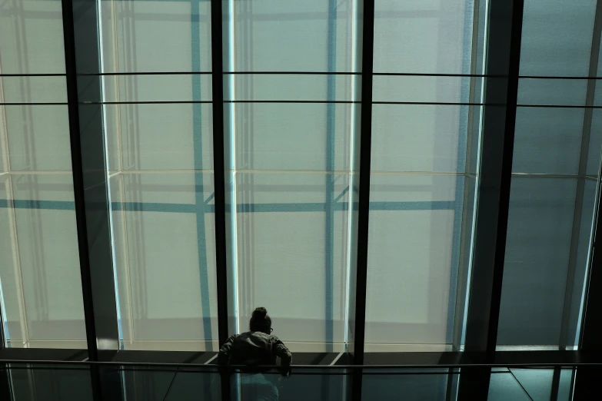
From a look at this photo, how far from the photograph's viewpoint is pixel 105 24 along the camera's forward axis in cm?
881

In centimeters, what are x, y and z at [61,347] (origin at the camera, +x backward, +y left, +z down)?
(-979, 463, 285)

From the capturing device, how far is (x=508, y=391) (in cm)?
637

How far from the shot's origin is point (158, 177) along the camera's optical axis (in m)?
9.17

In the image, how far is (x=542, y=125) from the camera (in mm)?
8906

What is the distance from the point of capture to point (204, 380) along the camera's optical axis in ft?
21.1

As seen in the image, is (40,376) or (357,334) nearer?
(40,376)

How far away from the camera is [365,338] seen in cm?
988

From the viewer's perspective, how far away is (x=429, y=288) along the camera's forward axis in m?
9.64

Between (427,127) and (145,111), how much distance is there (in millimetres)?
5028

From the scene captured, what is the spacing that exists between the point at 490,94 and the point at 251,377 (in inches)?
238

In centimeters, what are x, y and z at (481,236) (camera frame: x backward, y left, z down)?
(-902, -323, 65)

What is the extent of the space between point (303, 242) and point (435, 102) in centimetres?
348

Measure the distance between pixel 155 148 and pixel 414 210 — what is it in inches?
191

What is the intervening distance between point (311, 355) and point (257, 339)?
3471 millimetres

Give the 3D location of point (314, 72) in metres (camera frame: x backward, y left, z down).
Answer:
(-8.50, -0.22, -2.15)

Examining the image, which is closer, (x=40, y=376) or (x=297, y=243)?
(x=40, y=376)

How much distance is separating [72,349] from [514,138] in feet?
30.1

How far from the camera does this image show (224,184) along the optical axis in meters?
8.57

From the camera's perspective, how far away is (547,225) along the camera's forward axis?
9188mm

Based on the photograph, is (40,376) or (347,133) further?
(347,133)
